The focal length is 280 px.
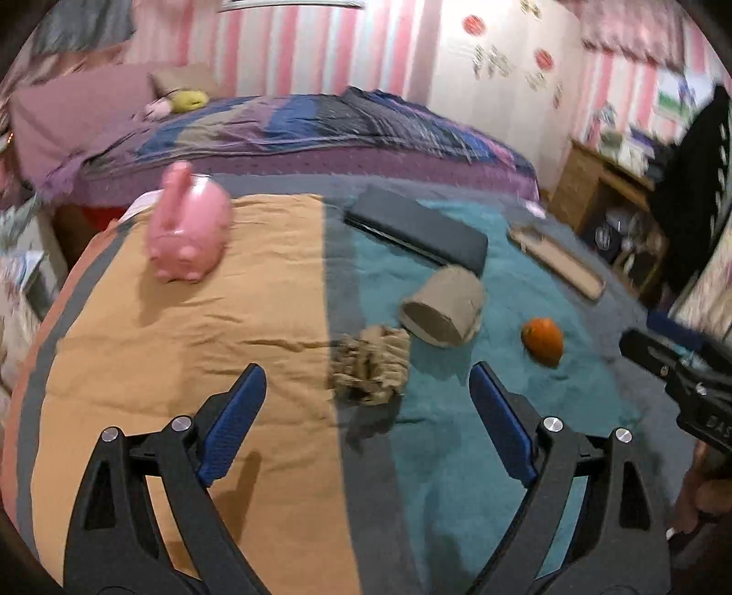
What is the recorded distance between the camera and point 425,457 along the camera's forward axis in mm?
132

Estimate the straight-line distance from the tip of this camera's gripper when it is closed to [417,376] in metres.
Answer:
0.056

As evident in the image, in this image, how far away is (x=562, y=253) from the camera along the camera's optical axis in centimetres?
31.7

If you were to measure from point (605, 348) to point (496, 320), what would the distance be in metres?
0.135

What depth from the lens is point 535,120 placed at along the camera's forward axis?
6.011 feet

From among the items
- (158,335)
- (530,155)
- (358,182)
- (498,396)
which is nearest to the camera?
(498,396)

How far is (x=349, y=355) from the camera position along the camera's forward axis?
15.2 centimetres

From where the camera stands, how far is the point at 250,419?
9.3cm

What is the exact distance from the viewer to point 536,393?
166 millimetres

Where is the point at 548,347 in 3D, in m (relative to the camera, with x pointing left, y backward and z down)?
(-0.141, -0.183, 0.043)

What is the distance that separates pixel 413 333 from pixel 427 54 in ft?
8.096

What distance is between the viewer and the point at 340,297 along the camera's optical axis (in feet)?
0.706

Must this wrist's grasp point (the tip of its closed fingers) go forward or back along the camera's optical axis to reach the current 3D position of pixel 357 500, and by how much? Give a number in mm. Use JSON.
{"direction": "back", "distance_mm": 20}

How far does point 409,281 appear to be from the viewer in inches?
9.52

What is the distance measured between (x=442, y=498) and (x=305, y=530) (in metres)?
0.070

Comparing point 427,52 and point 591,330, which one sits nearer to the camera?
point 591,330

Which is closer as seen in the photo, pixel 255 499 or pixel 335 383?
pixel 255 499

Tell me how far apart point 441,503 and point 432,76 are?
2.347 m

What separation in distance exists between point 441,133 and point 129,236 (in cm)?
92.3

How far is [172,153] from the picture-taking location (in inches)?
24.52

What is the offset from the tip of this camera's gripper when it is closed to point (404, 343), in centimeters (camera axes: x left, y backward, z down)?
(-2.1, -2.3, -0.6)

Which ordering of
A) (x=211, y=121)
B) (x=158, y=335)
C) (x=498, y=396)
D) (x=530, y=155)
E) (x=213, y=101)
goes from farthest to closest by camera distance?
(x=530, y=155) > (x=213, y=101) > (x=211, y=121) > (x=158, y=335) > (x=498, y=396)

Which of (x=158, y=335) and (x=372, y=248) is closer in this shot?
(x=158, y=335)

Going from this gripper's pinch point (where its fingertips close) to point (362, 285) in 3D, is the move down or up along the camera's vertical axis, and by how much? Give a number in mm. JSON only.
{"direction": "up", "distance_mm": 39}

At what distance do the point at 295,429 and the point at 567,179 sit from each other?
2.379m

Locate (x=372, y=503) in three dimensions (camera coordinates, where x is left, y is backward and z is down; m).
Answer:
(-0.003, -0.110, 0.104)

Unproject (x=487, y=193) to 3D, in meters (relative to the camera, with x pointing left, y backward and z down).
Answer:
(-0.196, -0.411, -0.159)
